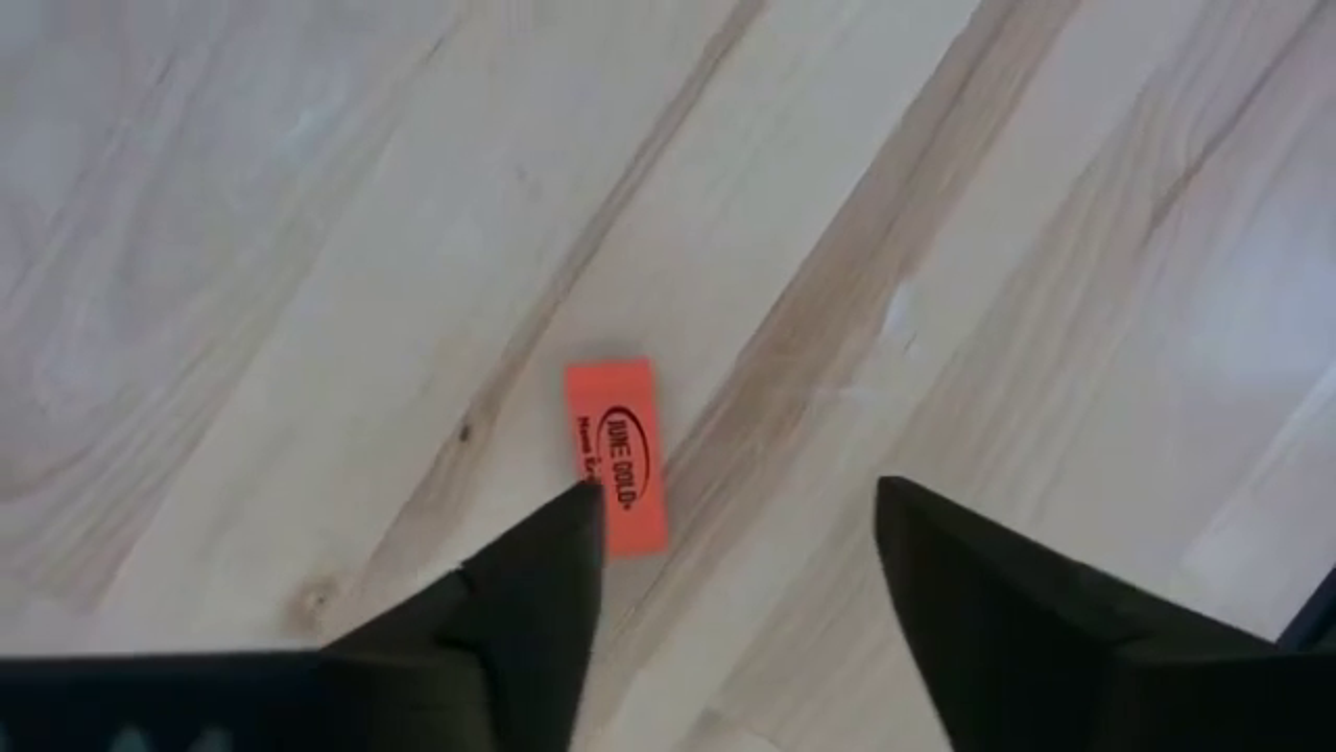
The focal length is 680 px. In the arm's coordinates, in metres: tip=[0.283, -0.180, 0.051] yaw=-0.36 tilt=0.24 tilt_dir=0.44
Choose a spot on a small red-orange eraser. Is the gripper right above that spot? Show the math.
Small red-orange eraser: pixel (610, 387)
Spot straight below the gripper: (674, 417)
Error right in the picture ≈ -0.016 m
Error up in the picture ≈ 0.010 m
Picture right, in the arm's axes = (cos(yaw), sin(yaw)) = (cos(-0.36), sin(-0.36)) = (0.936, -0.352)
Picture up, in the arm's axes = (-sin(yaw), cos(yaw)) = (0.352, 0.936)
Move = error right × picture right + error up × picture up = -0.016 × (0.936, -0.352) + 0.010 × (0.352, 0.936) = (-0.011, 0.015) m
Target = tip + move = (0.283, -0.180) + (-0.011, 0.015) = (0.272, -0.165) m
Distance to move = √((-0.011)² + 0.015²) = 0.019 m
Lined up (within 0.02 m)? 0.019 < 0.02, so yes
